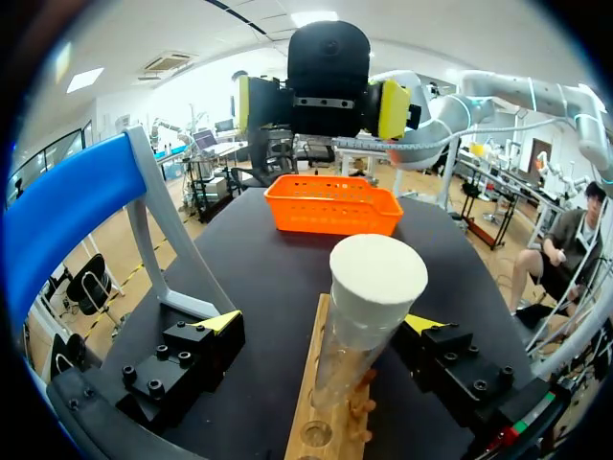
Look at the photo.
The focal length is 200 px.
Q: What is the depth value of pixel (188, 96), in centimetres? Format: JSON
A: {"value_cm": 357.2}
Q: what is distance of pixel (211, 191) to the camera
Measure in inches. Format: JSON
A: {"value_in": 88.8}
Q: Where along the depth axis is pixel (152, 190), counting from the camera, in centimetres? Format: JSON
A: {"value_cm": 14.1}
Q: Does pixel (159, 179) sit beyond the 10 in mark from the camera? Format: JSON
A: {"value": false}
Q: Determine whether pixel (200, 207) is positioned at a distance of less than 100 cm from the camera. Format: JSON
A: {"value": false}
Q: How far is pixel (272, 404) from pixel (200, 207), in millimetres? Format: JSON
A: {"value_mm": 2468}
